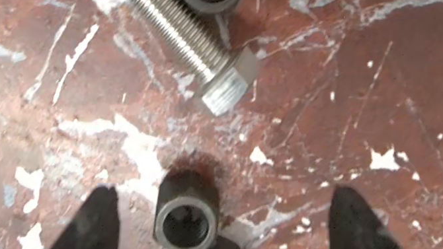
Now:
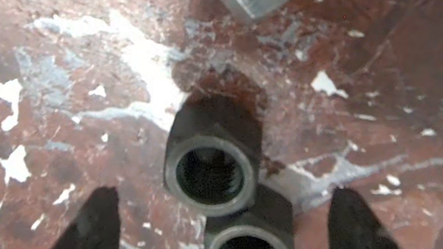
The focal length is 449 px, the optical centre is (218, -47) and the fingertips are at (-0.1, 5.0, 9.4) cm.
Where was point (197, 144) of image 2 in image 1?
[177, 204]
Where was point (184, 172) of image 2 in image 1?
[168, 226]
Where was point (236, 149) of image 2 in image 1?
[204, 205]
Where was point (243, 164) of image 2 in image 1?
[208, 215]
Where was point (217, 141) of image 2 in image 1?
[191, 199]
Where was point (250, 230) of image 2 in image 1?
out of view
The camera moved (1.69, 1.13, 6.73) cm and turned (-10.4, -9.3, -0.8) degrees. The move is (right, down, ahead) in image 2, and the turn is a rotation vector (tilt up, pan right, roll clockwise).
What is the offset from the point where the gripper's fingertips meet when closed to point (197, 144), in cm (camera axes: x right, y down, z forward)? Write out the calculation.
Match in image 1: (177, 204)
Lens distortion: small
With the camera's turn undone = (177, 204) rotated by (10.4, 9.3, 0.8) degrees = (248, 105)
Parallax in x = 248 - 197 = 51 px
Pixels from centre = 248 - 218 = 30 px
Depth = (focal length × move right - pixels from centre × move ahead) / parallax = (449 × 1.69 - 30 × 6.73) / 51 = (758.81 - 201.9) / 51 = 556.91 / 51 = 10.9 cm
Right of the camera ≈ -0.5 cm
Down from the camera ≈ 4.4 cm
Offset = (right, down, depth) - fingertips = (-0.5, 4.4, 10.9) - (-0.1, 5.0, 9.4) = (-0.4, -0.6, 1.5) cm
Would closing now pinch that exact spot? no
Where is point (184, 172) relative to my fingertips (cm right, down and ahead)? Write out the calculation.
Match in image 1: (168, 226)
Lens distortion: small
With the camera's turn undone = (168, 226) rotated by (10.4, 9.3, 0.8) degrees = (240, 123)
Parallax in x = 240 - 184 = 56 px
Pixels from centre = 240 - 218 = 22 px
Depth = (focal length × move right - pixels from centre × move ahead) / parallax = (449 × 1.69 - 22 × 6.73) / 56 = (758.81 - 148.06) / 56 = 610.75 / 56 = 10.9 cm
Right of the camera ≈ -0.8 cm
Down from the camera ≈ 5.0 cm
Offset = (right, down, depth) - fingertips = (-0.8, 5.0, 10.9) - (-0.1, 5.0, 9.4) = (-0.7, 0.0, 1.5) cm
Would closing now pinch that exact spot? maybe
